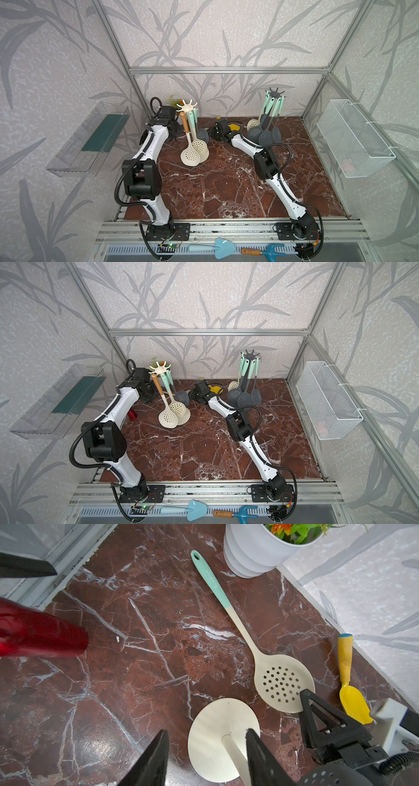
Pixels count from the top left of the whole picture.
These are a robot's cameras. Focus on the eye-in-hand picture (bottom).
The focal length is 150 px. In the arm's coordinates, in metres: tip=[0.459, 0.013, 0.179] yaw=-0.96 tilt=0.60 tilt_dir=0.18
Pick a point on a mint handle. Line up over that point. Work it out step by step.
Mint handle: at (211, 580)
Spot straight below the gripper: (181, 692)
Offset right in the image: about 0.049 m
Offset up in the image: about 0.184 m
Image right, in the arm's axes = (cos(yaw), sin(yaw)) = (cos(-0.96), sin(-0.96)) = (0.574, -0.819)
Image up, in the arm's axes = (-sin(yaw), cos(yaw)) = (0.819, 0.574)
Move = offset right * image right + offset up * image up = 0.049 * (0.574, -0.819) + 0.184 * (0.819, 0.574) = (0.179, 0.065) m
Target = tip + move = (0.459, 0.013) + (0.179, 0.065) = (0.638, 0.078) m
Length of the move = sqrt(0.179^2 + 0.065^2) = 0.190 m
Lined up before the move (within 0.02 m)? 0.190 >= 0.02, so no
